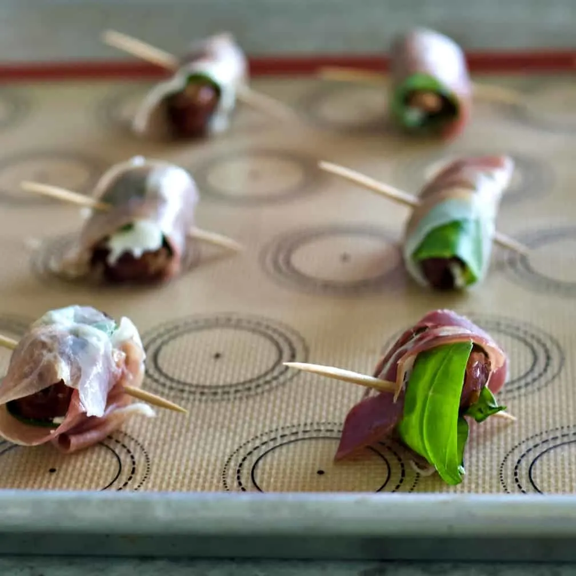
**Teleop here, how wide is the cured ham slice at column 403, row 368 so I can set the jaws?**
4.1 cm.

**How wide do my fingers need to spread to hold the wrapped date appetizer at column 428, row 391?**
3.9 cm.

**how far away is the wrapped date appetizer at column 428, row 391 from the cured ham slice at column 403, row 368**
0.9 cm.

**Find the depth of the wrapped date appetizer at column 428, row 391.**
37.8 cm.

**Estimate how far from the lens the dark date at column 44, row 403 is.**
39.0 cm.

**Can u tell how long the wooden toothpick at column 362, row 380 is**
6.2 cm.

